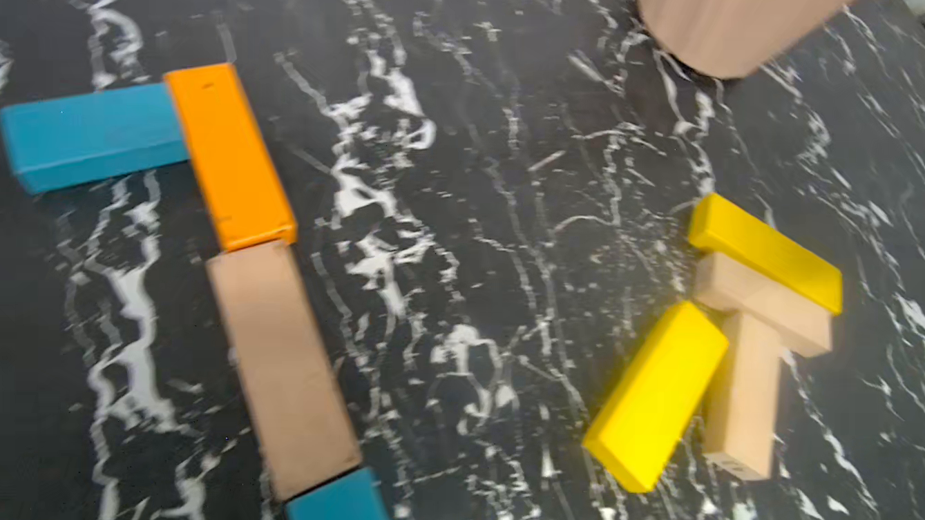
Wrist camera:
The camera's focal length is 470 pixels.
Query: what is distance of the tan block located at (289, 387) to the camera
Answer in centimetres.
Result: 17.1 centimetres
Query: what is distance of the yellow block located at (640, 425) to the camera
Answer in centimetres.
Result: 20.3 centimetres
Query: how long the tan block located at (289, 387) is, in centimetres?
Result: 8.9 centimetres
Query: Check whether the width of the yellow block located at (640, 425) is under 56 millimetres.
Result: Yes
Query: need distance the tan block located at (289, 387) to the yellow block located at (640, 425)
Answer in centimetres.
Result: 14.7 centimetres
